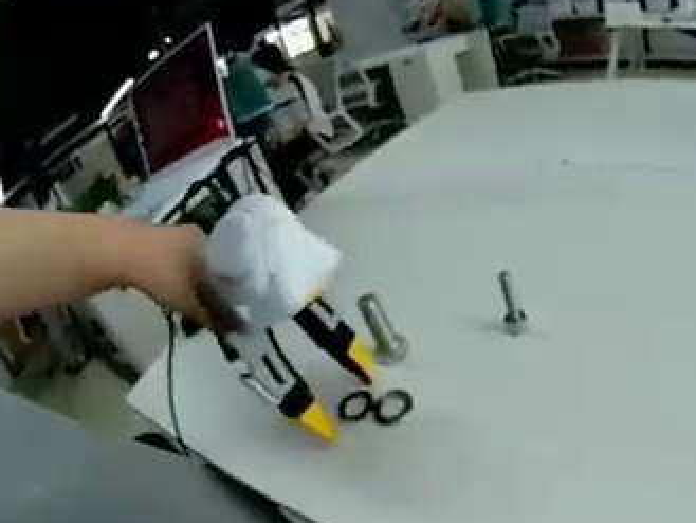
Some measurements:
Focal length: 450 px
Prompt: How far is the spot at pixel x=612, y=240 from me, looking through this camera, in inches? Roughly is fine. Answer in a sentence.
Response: The estimated depth of the spot at pixel x=612, y=240 from the camera is 16 inches.

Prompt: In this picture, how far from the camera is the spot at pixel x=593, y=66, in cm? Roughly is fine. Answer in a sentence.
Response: The depth of the spot at pixel x=593, y=66 is 450 centimeters.

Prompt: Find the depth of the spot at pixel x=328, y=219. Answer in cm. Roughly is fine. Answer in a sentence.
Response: In camera coordinates, the spot at pixel x=328, y=219 has a depth of 79 centimeters.

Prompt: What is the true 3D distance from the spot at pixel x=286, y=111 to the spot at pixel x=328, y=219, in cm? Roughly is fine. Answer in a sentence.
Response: Going straight from the spot at pixel x=286, y=111 to the spot at pixel x=328, y=219 covers 212 centimeters.

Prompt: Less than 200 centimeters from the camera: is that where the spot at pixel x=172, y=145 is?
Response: yes

